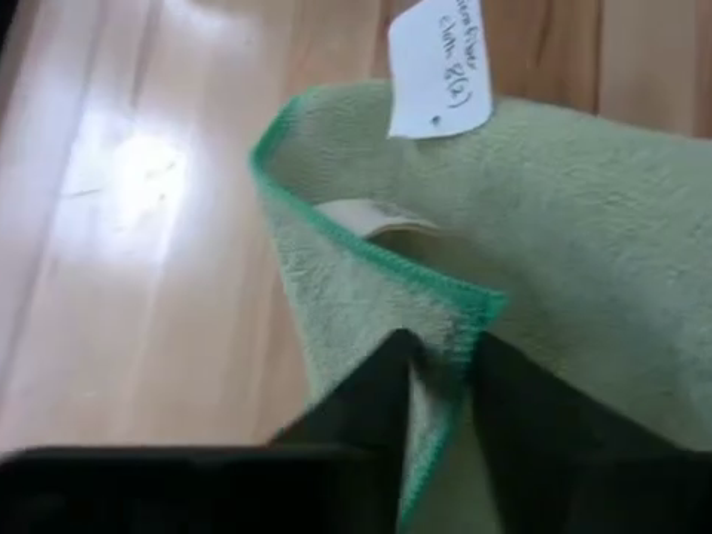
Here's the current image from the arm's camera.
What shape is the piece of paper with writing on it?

Roughly rectangular with rounded corners

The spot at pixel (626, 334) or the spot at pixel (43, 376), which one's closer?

spot at pixel (626, 334)

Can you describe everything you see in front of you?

A pale green cloth with a brighter green stitched edge lies on a light wooden surface, with one corner folded over near my dark gripper fingers. A white paper tag with handwriting rests at the top of the cloth, and another whitish label shows by the fold. Bright light reflects off the wood on the left.

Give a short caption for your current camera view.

Folded green cloth on a wooden surface

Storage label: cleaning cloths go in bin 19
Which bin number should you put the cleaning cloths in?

Bin 19

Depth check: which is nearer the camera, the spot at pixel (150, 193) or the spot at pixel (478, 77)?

spot at pixel (478, 77)

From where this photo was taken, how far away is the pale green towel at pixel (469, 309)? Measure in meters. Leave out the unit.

0.107

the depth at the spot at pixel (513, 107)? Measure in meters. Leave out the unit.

0.147

